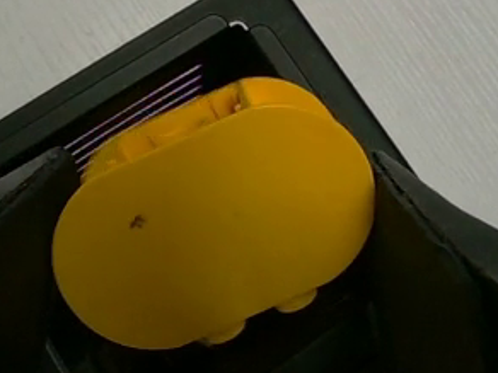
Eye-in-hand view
Should the black box located at (92,91) go left or right if it is to be horizontally centred in this photo?

right

Hey, can you tell me if the yellow brick located at (212,225) is narrower than 4.2 in? Answer yes or no.

yes

If the black box located at (92,91) were picked up and set down at the yellow brick located at (212,225), which way would it have moved across the image: left or right?

right

Which vertical direction in the frame gets the yellow brick located at (212,225) over to the black box located at (92,91)?

up

